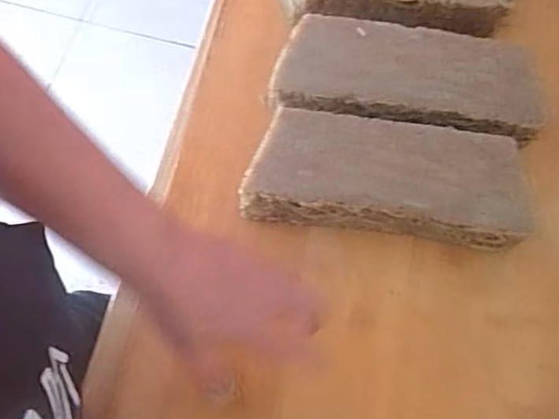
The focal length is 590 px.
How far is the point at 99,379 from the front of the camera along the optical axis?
457 millimetres

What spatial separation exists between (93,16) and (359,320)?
49.60 inches

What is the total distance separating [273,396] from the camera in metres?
0.45

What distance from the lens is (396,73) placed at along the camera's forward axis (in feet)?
1.60

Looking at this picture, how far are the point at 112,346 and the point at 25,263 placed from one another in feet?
0.82

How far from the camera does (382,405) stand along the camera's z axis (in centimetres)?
44.9

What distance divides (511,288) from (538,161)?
112 mm

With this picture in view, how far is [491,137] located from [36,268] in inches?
14.21

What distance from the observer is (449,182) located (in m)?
0.45

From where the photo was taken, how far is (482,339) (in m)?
0.47

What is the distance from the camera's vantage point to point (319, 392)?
45.4 centimetres

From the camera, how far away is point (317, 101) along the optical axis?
483mm

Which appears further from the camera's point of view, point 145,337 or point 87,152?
point 145,337

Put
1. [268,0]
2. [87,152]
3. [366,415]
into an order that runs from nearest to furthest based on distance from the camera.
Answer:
1. [87,152]
2. [366,415]
3. [268,0]

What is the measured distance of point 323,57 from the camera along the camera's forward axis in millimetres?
489

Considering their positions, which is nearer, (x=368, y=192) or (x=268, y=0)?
(x=368, y=192)

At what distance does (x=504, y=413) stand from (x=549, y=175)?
0.662 feet

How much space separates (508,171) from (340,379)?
20.7cm

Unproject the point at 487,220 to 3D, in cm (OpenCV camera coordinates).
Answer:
(15.6, 0.9, 44.3)

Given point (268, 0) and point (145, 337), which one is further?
point (268, 0)

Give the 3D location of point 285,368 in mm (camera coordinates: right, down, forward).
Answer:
(5, 125, 459)

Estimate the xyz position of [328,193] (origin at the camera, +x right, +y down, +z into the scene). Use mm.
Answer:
(38, -12, 452)

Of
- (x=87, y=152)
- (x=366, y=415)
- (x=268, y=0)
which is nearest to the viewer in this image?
(x=87, y=152)
